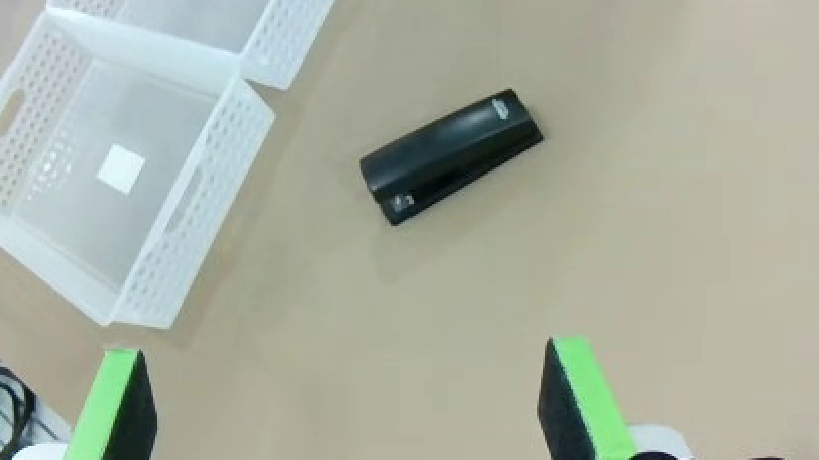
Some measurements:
Let me know the length of the black stapler @ (x=440, y=158).
a: 112 millimeters
b: 80 millimeters
-> a: 112 millimeters
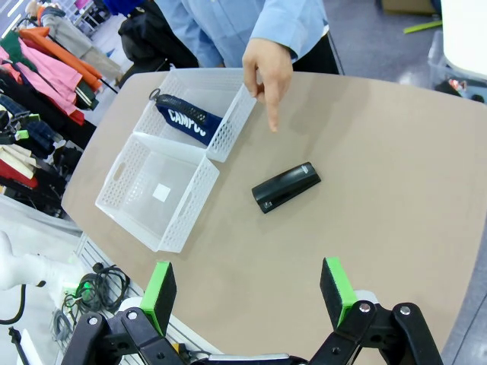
Let me know the length of the small black stapler @ (x=281, y=188).
a: 354 millimeters
b: 111 millimeters
c: 198 millimeters
d: 631 millimeters
-> b: 111 millimeters
